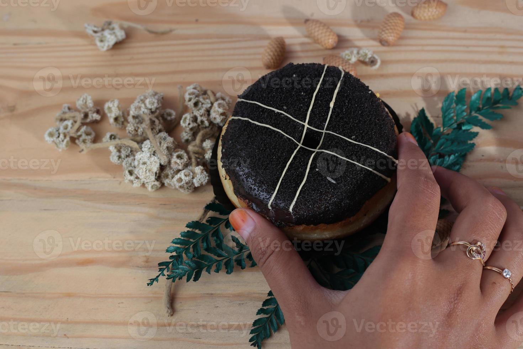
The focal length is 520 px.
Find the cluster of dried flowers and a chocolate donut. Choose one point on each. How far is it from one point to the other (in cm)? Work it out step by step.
Cluster of dried flowers: pixel (150, 137), depth ≈ 26.6 cm
Chocolate donut: pixel (310, 151), depth ≈ 21.5 cm
Difference across the image ≈ 7.7 cm
Depth difference = 26.6 - 21.5 = 5.1 cm
Distance = √(difference across the image² + depth difference²) = √(7.7² + 5.1²) = 9.2 cm
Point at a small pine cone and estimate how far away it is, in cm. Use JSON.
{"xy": [340, 63], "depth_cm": 28.2}
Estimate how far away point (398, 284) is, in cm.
18.1
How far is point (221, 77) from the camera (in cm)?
30.3
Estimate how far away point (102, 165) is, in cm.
28.8
